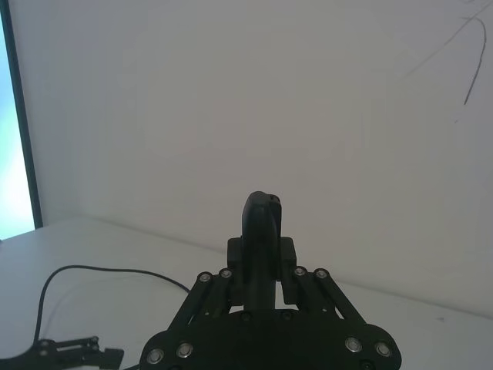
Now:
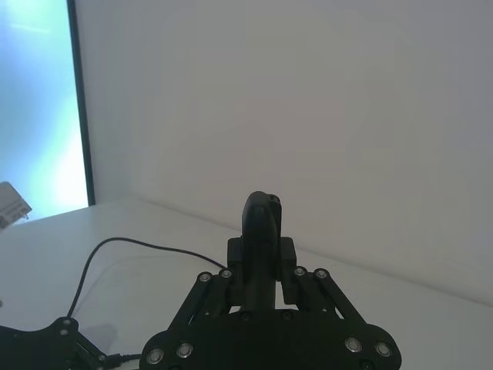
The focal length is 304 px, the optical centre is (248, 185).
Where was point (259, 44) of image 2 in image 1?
[208, 72]
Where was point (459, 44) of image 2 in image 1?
[375, 82]
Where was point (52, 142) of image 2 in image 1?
out of view
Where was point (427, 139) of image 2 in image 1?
[354, 160]
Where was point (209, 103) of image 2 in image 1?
[162, 125]
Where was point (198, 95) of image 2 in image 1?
[151, 117]
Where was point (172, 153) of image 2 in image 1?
[127, 171]
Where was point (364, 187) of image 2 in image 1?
[305, 202]
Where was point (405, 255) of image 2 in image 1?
[342, 261]
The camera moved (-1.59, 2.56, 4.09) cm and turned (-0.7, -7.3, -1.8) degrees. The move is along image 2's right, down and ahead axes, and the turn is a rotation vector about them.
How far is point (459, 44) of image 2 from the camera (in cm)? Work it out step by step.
In image 1: (375, 82)
Lens distortion: small
Corrected for the turn = (375, 82) rotated by (0.7, 7.3, 1.8) degrees = (428, 76)
Parallax in y = 76 - 44 = 32 px
Pixels from centre = 76 - 185 = -109 px
Depth = (focal length × move down - pixels from centre × move ahead) / parallax = (304 × 2.56 - (-109) × 4.09) / 32 = (778.24 - (-445.81)) / 32 = 1224.05 / 32 = 38.3 cm
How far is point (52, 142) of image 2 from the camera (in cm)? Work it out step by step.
In image 1: out of view, so can't triangulate
Depth ≈ 82.8 cm
